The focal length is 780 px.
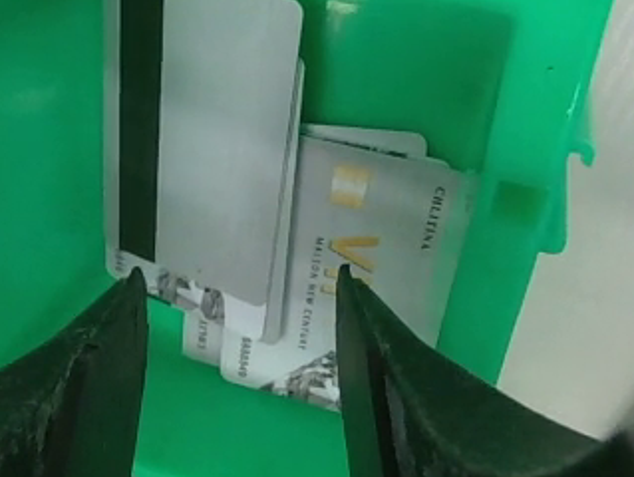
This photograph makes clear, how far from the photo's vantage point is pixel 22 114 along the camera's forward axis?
16.5 cm

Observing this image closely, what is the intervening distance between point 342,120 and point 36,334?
0.10 m

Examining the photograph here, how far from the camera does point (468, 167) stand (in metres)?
0.18

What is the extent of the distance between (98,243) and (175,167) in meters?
0.04

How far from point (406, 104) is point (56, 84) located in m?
0.08

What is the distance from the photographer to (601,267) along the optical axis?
19.5 centimetres

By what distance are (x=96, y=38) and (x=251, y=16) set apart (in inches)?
1.61

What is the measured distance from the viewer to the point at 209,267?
21.1 cm

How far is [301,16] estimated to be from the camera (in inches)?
6.62

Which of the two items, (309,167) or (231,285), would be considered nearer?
(309,167)

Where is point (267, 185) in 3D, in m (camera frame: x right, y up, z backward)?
(-0.012, 0.013, -0.192)

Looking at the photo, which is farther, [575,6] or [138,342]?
[138,342]

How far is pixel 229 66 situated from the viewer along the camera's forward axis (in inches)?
7.04

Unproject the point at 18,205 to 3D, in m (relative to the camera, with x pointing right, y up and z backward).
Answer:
(-0.068, 0.007, -0.174)

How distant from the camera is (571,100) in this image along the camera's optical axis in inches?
3.93

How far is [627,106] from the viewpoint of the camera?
0.569 ft

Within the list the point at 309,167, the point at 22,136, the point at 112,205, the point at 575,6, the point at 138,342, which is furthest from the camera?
the point at 112,205

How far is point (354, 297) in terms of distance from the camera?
13.1 cm

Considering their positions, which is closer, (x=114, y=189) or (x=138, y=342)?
(x=138, y=342)

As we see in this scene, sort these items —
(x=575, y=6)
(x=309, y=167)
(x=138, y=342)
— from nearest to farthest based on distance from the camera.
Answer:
1. (x=575, y=6)
2. (x=138, y=342)
3. (x=309, y=167)

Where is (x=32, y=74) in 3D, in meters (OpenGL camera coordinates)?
(-0.062, 0.036, -0.164)

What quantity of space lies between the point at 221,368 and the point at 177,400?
0.053 ft

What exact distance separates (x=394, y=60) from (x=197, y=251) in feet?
0.24
